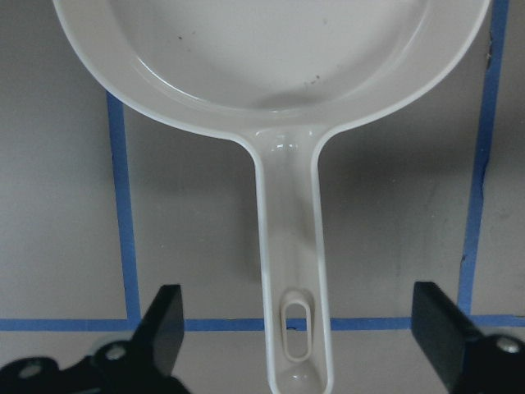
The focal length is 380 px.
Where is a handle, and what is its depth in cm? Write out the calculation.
Location: (285, 155)
Edges: (261, 263), (323, 260)
Apparent size = √((323 − 261)² + (263 − 260)²) = 62 px
Actual size ≈ 2.9 cm
Depth = focal length × actual size / apparent size = 380 × 2.9 / 62 = 17.8 cm
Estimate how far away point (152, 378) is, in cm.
8.1
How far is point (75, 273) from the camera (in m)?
0.268
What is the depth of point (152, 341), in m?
0.109
